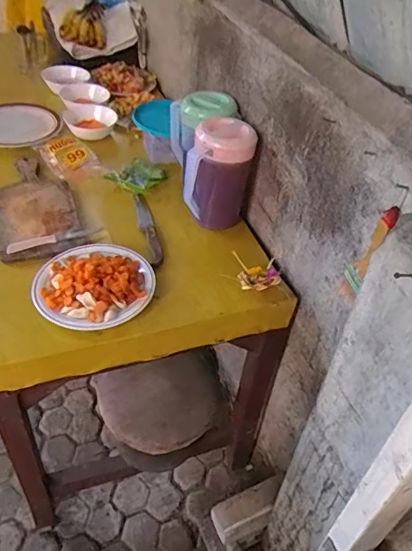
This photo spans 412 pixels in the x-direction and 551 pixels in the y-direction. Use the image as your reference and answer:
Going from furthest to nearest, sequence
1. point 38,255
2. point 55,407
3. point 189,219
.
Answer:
point 55,407 → point 189,219 → point 38,255

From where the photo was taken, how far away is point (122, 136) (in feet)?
4.421

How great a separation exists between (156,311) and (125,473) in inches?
22.49

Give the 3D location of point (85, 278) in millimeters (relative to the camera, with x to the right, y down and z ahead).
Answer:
(-220, 4, 884)

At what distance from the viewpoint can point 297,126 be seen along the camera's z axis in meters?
0.873

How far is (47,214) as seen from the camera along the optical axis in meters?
1.042

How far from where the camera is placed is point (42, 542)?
4.258 ft

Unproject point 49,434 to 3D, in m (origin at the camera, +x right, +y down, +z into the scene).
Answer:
(-0.486, 0.494, 1.503)

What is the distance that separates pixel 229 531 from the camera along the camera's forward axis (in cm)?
118.3

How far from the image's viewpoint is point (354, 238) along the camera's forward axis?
78.5cm

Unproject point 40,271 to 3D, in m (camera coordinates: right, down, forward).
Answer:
(-0.319, -0.008, 0.933)

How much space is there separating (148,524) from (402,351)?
1087 millimetres

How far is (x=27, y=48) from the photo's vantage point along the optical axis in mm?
1461

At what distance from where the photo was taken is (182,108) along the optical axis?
42.28 inches

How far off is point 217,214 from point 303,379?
0.421 metres

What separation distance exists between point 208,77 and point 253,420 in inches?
36.26

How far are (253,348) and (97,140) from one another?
71.4cm

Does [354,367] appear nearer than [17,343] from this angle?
Yes

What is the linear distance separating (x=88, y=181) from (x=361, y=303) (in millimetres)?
798

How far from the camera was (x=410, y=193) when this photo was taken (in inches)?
25.26

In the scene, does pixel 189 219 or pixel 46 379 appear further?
pixel 189 219

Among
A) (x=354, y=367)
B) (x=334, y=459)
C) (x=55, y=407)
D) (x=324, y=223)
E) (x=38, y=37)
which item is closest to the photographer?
(x=354, y=367)

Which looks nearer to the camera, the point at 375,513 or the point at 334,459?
the point at 375,513
